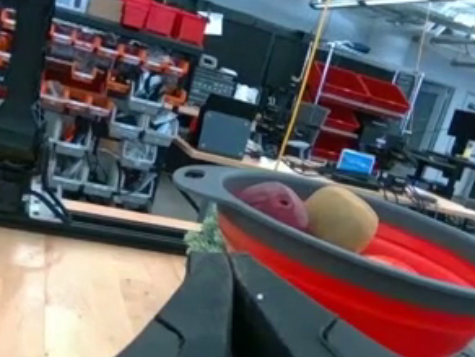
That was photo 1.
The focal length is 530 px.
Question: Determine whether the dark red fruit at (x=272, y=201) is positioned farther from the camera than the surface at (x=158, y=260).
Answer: nope

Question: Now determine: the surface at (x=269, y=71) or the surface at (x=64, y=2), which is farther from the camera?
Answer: The surface at (x=269, y=71) is deeper.

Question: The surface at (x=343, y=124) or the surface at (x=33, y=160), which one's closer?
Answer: Should be the surface at (x=33, y=160).

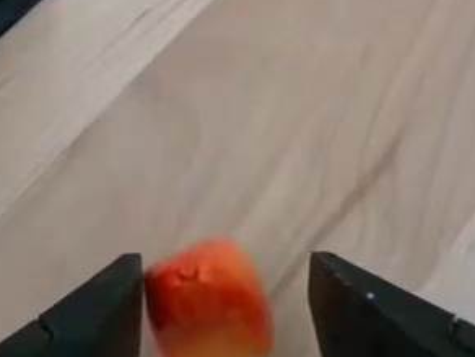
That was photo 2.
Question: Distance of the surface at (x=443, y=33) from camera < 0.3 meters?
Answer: yep

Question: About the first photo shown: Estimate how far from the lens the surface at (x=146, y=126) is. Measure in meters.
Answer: 2.40 meters.

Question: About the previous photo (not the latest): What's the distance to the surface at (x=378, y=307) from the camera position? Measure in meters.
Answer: The depth is 0.26 meters.

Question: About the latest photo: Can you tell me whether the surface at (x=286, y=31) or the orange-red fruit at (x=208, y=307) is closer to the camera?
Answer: The orange-red fruit at (x=208, y=307) is the nearer one.

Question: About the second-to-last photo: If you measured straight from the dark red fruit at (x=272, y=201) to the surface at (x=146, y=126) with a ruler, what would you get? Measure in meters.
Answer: Straight line: 2.17 meters.

